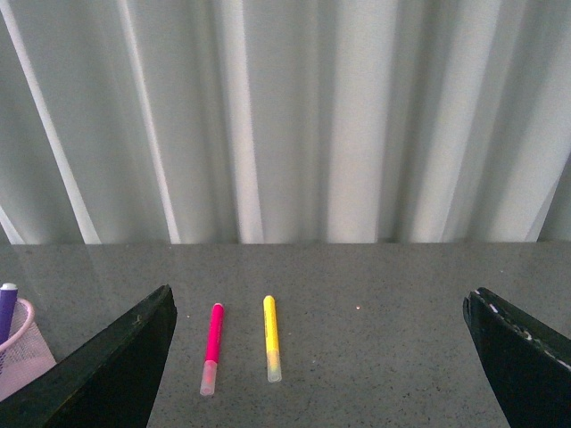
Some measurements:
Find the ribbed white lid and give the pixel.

Not visible

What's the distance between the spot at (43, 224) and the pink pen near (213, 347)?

~477 millimetres

